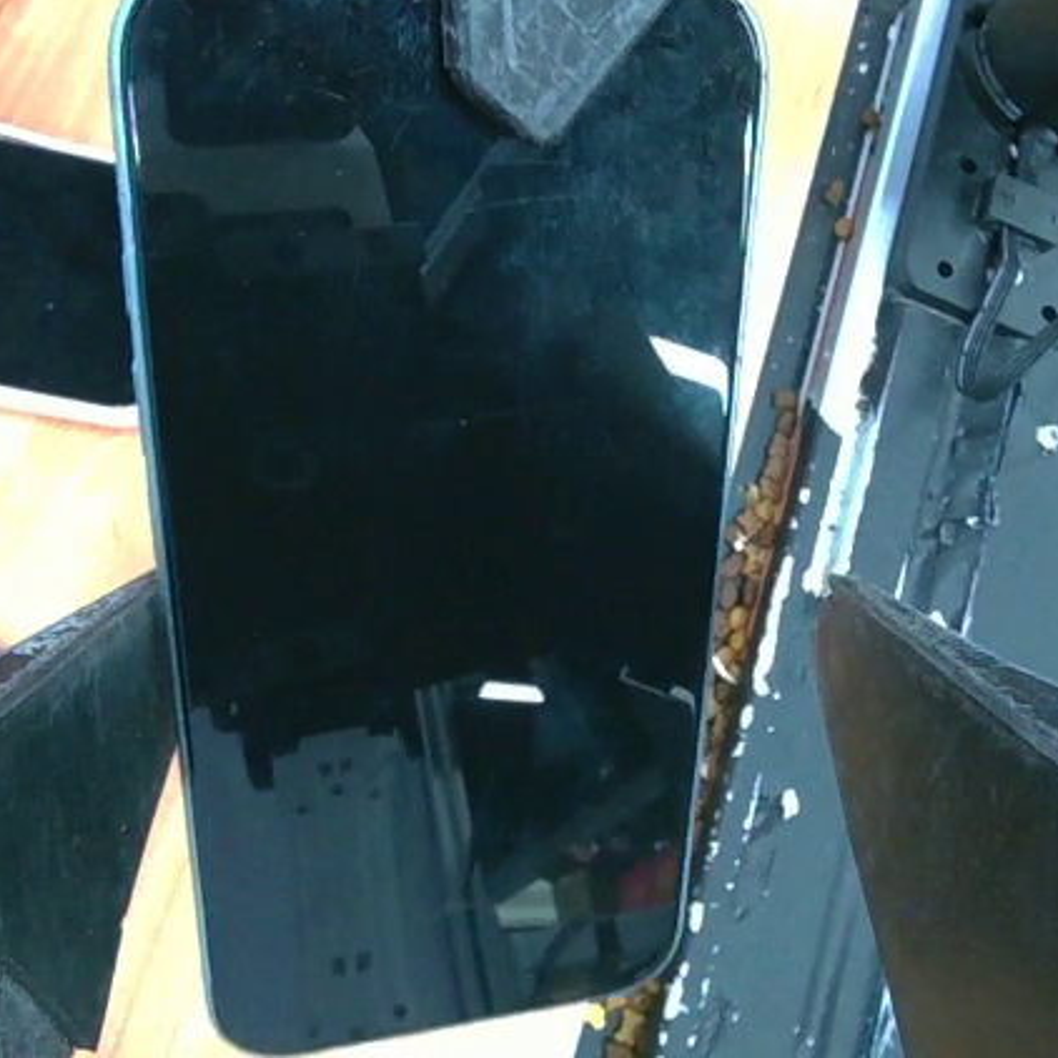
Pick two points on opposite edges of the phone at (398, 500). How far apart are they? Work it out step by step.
Physical span ≈ 6.7 cm
Edges: (154, 500), (723, 500)
Span in the image = 723 − 154 = 569 px
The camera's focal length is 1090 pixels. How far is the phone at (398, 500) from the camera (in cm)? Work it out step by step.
Depth = focal length × physical span / span in the image = 1090 × 6.7 / 569 = 12.8 cm
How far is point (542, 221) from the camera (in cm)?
11.7
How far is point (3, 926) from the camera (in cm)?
9.2
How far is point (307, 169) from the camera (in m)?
0.11
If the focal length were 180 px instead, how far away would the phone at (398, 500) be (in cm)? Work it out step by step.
Depth = focal length × physical span / span in the image = 180 × 6.7 / 569 = 2.1 cm
